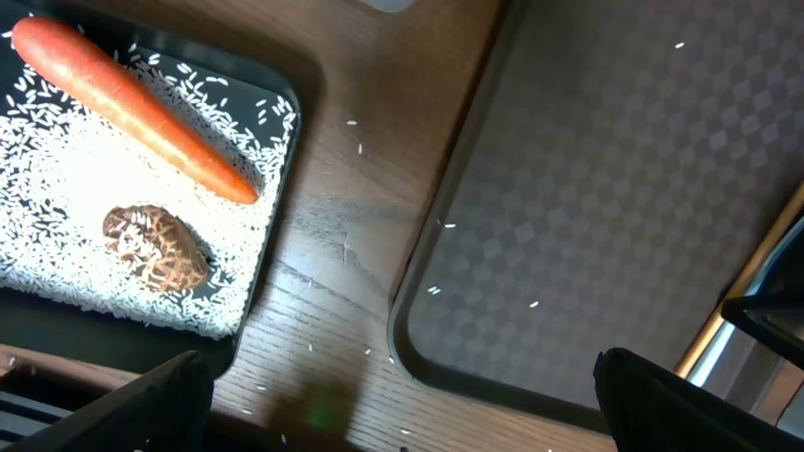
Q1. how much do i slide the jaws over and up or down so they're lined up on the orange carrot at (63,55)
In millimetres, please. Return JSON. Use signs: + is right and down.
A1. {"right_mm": -173, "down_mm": -60}

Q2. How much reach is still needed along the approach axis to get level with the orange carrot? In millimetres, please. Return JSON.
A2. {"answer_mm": 151}

